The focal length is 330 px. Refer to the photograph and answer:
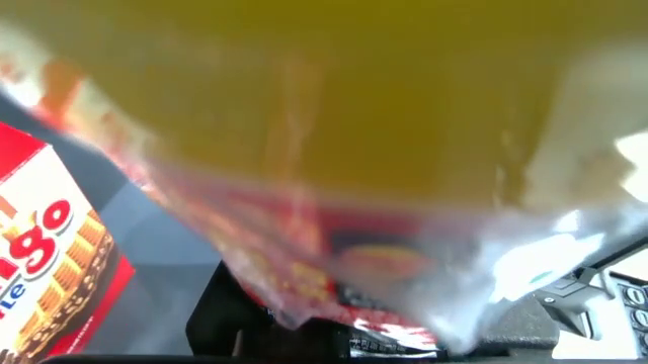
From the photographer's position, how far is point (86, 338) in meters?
0.21

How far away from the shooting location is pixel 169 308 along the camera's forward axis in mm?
232

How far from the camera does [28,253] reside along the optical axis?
0.15 meters

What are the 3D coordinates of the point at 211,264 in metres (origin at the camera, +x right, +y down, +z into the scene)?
(-0.086, 0.060, 0.258)

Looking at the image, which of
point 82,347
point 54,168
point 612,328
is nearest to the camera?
point 54,168

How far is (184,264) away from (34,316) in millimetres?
96

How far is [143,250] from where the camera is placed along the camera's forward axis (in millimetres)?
252

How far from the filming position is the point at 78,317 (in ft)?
0.66

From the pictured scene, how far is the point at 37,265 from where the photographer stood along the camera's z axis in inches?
6.16

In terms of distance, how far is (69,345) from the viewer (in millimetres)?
199

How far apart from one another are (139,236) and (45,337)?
91 millimetres

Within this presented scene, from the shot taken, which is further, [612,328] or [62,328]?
[612,328]

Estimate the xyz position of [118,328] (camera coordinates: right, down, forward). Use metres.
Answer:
(-0.132, 0.092, 0.218)

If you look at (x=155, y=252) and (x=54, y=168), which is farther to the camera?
(x=155, y=252)

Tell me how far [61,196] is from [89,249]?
0.152 ft

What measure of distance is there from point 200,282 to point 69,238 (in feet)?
0.32

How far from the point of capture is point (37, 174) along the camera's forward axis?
14.2 cm
